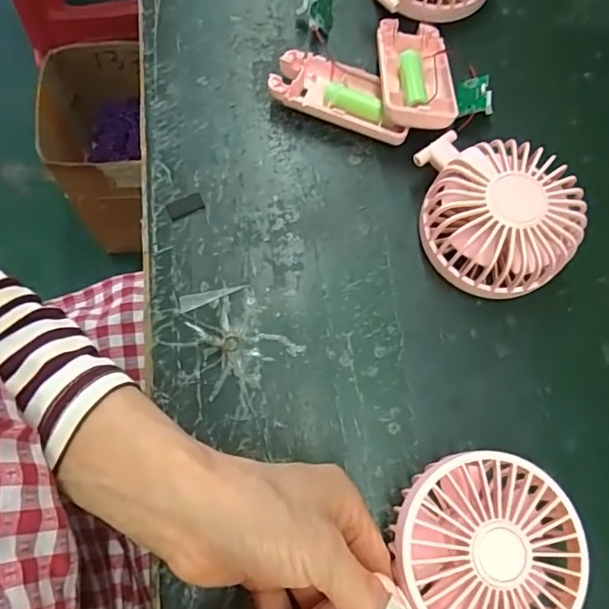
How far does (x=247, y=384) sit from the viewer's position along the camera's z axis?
0.31 m

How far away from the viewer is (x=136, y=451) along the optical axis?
0.23 m

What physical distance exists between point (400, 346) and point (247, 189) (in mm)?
137

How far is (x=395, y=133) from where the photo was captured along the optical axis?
34.1 centimetres

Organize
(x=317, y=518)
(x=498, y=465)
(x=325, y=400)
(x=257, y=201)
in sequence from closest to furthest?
(x=317, y=518) → (x=498, y=465) → (x=325, y=400) → (x=257, y=201)

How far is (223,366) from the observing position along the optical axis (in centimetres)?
31.2

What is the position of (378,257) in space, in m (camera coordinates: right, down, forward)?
(0.046, -0.029, 0.334)

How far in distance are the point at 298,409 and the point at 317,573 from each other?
10.2 cm

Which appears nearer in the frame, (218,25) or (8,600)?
(8,600)

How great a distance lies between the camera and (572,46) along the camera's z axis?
15.12 inches

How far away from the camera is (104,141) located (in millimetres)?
892

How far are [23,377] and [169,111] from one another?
0.20m

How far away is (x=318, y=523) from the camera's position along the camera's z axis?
0.22 meters

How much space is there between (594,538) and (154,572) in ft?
0.77

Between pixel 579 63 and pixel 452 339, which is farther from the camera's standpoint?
pixel 579 63

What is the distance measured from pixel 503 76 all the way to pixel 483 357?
197mm

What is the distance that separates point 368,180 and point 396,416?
0.15 meters

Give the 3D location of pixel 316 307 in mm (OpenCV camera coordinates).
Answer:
(7, 2, 324)

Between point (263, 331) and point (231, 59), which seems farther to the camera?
point (231, 59)

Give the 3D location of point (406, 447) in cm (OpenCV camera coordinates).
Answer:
(5.7, 8.0, 30.3)

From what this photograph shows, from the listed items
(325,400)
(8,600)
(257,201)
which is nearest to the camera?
(8,600)

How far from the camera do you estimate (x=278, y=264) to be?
13.13 inches

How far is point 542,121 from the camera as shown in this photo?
0.37m
